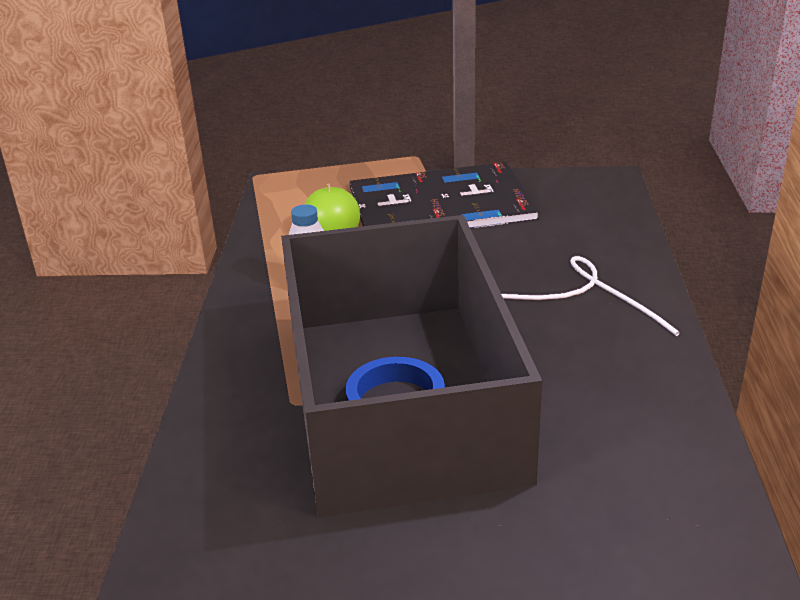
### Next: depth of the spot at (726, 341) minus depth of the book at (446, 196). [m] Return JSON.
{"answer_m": 0.99}

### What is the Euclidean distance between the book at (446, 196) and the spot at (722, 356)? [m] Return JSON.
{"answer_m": 1.19}

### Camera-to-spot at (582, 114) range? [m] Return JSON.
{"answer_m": 3.49}

